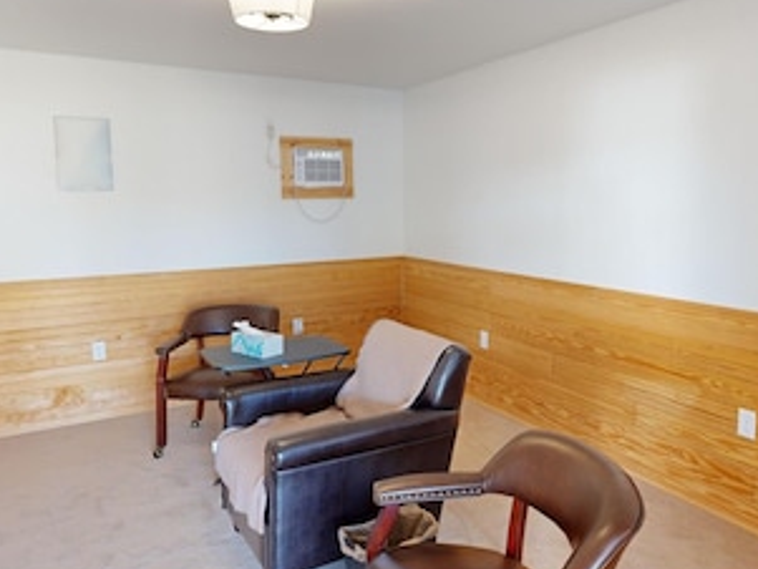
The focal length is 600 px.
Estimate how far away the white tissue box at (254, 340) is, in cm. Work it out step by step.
Edges: (230, 337), (283, 350)
Real size ≈ 29.1 cm
Size in the image = sqrt((283 - 230)^2 + (350 - 337)^2) = 55 px
Depth = focal length * real size / size in the image = 600 * 29.1 / 55 = 317.5 cm
